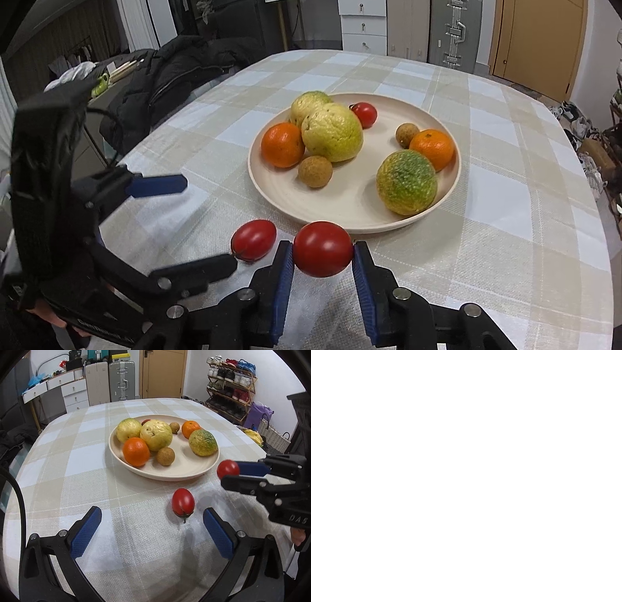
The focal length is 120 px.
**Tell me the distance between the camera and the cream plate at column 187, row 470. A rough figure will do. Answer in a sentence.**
Seen from the camera, the cream plate at column 187, row 470 lies at a depth of 0.2 m.

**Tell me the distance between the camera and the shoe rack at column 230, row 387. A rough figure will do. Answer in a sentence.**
Seen from the camera, the shoe rack at column 230, row 387 lies at a depth of 1.2 m.

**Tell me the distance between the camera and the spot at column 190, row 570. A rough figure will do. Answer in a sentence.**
Seen from the camera, the spot at column 190, row 570 lies at a depth of 0.1 m.

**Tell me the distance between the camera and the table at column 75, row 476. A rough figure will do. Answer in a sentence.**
Seen from the camera, the table at column 75, row 476 lies at a depth of 0.2 m.

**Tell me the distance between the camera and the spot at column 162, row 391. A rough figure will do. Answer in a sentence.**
Seen from the camera, the spot at column 162, row 391 lies at a depth of 2.4 m.

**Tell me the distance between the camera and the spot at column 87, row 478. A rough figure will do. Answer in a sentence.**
Seen from the camera, the spot at column 87, row 478 lies at a depth of 0.2 m.

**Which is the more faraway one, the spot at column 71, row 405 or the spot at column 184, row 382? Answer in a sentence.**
Of the spot at column 71, row 405 and the spot at column 184, row 382, the camera is farther from the spot at column 184, row 382.

